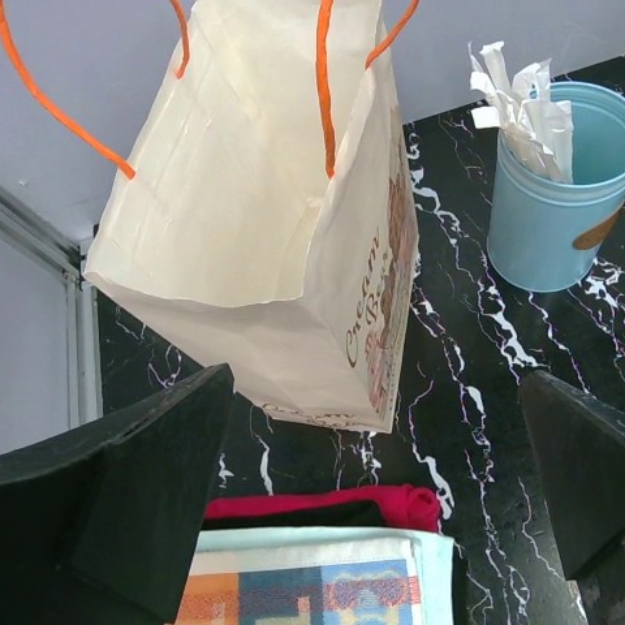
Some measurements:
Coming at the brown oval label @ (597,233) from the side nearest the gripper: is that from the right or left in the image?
left
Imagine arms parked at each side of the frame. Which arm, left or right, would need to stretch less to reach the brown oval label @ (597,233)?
right
